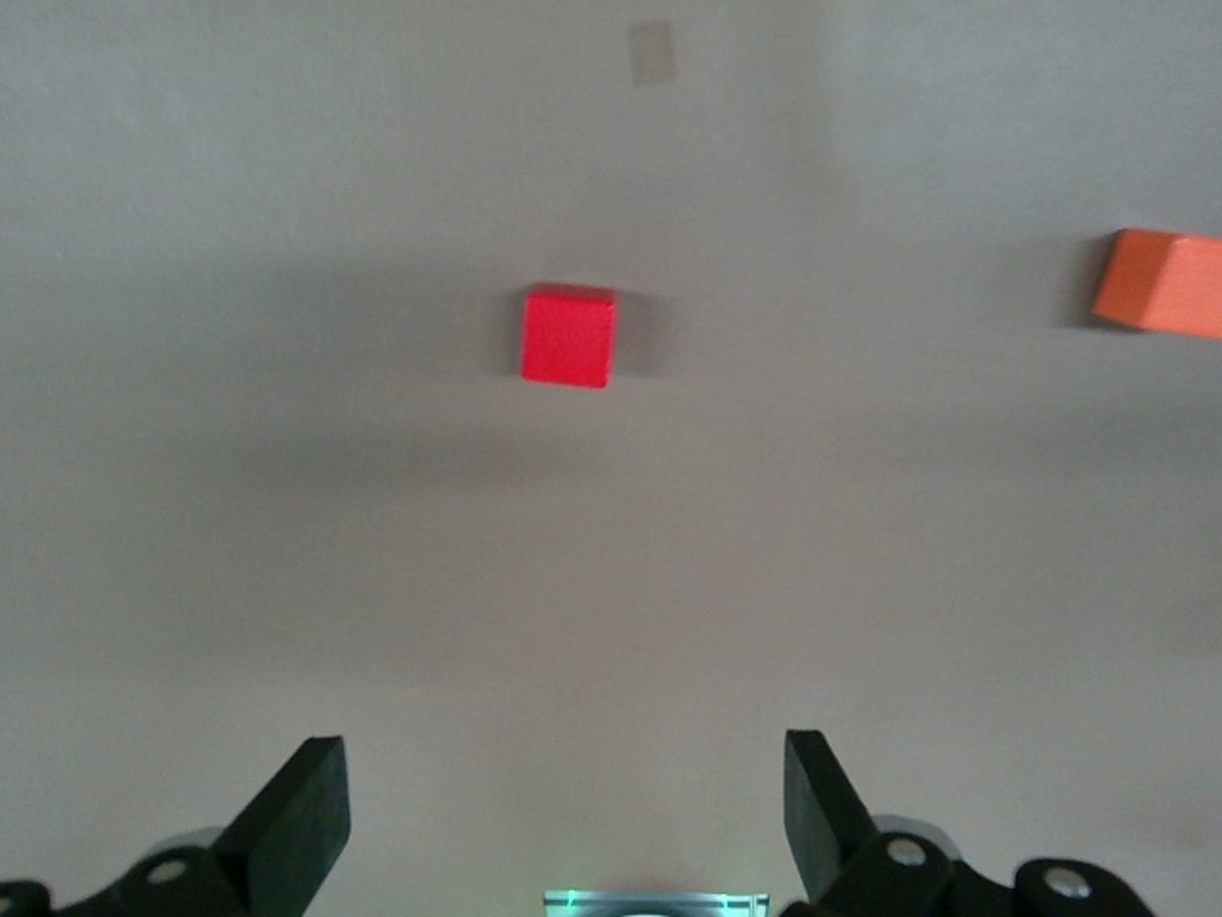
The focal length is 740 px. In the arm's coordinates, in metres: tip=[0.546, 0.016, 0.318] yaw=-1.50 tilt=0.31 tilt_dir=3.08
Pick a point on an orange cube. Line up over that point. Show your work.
Orange cube: pixel (1165, 276)
Where the gripper would land: (620, 369)
Offset right in the picture ≈ 0.288 m
Offset up in the picture ≈ 0.061 m
Picture right, in the arm's axes = (cos(yaw), sin(yaw)) = (cos(-1.50), sin(-1.50)) = (0.071, -0.997)
Picture up, in the arm's axes = (-sin(yaw), cos(yaw)) = (0.997, 0.071)
Move = offset right * picture right + offset up * picture up = 0.288 * (0.071, -0.997) + 0.061 * (0.997, 0.071) = (0.081, -0.283) m
New position = tip + move = (0.546, 0.016) + (0.081, -0.283) = (0.627, -0.267) m
Distance to move = sqrt(0.081^2 + (-0.283)^2) = 0.294 m
Lined up to begin with (within 0.02 m)? 0.294 >= 0.02, so no
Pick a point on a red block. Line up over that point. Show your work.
Red block: pixel (569, 319)
Where the gripper would land: (620, 369)
Offset right in the picture ≈ -0.026 m
Offset up in the picture ≈ 0.039 m
Picture right, in the arm's axes = (cos(yaw), sin(yaw)) = (cos(-1.50), sin(-1.50)) = (0.071, -0.997)
Picture up, in the arm's axes = (-sin(yaw), cos(yaw)) = (0.997, 0.071)
Move = offset right * picture right + offset up * picture up = -0.026 * (0.071, -0.997) + 0.039 * (0.997, 0.071) = (0.037, 0.029) m
New position = tip + move = (0.546, 0.016) + (0.037, 0.029) = (0.583, 0.045) m
Distance to move = sqrt(0.037^2 + 0.029^2) = 0.047 m
Lined up to begin with (within 0.02 m)? 0.047 >= 0.02, so no
